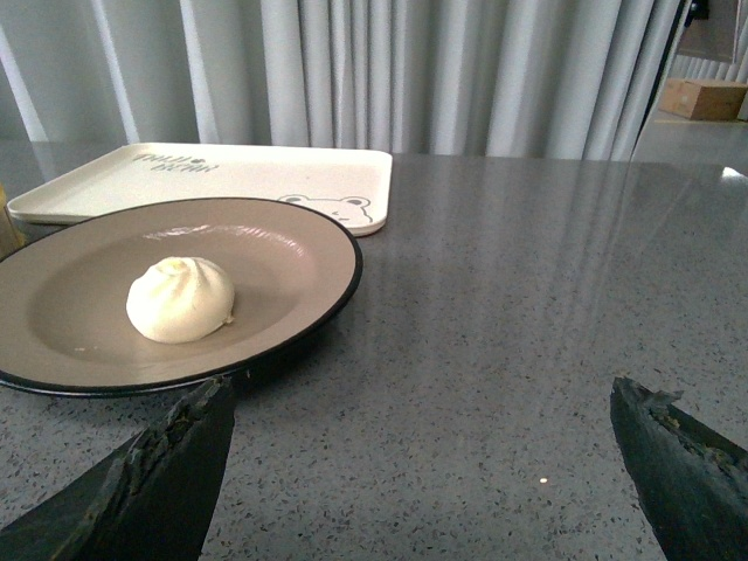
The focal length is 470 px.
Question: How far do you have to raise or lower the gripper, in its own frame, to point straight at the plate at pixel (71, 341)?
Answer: Shift 85 millimeters down.

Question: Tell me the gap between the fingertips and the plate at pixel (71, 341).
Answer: 234 millimeters in a straight line.

